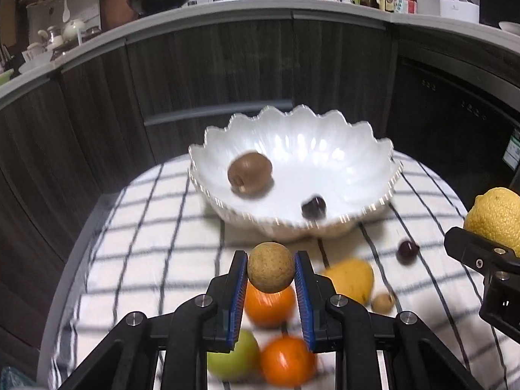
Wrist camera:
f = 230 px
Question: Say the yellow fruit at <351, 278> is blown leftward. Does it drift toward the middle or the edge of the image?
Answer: The middle.

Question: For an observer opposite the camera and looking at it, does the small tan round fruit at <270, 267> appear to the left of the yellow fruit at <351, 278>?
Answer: No.

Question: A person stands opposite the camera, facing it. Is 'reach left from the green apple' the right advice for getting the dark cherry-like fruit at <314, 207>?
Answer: Yes.

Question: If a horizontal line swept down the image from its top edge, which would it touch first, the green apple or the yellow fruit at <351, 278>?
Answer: The yellow fruit.

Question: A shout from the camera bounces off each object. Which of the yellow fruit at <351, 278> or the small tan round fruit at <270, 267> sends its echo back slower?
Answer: The yellow fruit.

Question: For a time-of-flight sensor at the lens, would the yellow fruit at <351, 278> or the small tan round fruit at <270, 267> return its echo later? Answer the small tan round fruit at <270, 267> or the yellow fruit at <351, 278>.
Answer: The yellow fruit.

